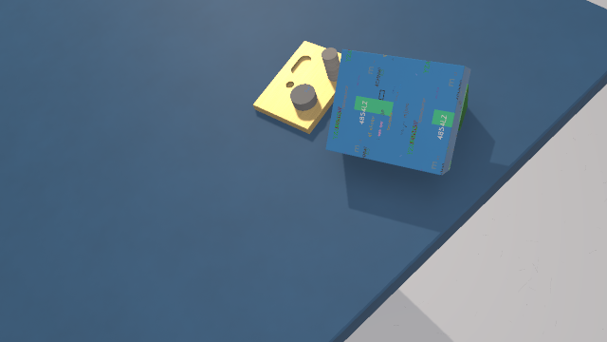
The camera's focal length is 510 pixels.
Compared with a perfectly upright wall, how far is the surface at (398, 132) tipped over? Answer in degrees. 52 deg
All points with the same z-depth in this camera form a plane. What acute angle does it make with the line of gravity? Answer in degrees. 56 deg
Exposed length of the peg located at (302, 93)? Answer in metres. 0.012 metres
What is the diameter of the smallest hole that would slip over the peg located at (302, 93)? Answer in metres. 0.029 metres
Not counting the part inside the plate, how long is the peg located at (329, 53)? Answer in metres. 0.037 metres
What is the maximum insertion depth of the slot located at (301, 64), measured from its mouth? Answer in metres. 0.004 metres
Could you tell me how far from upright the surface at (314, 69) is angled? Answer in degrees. 89 deg
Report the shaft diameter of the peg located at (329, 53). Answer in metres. 0.018 metres
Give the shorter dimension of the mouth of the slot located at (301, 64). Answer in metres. 0.017 metres
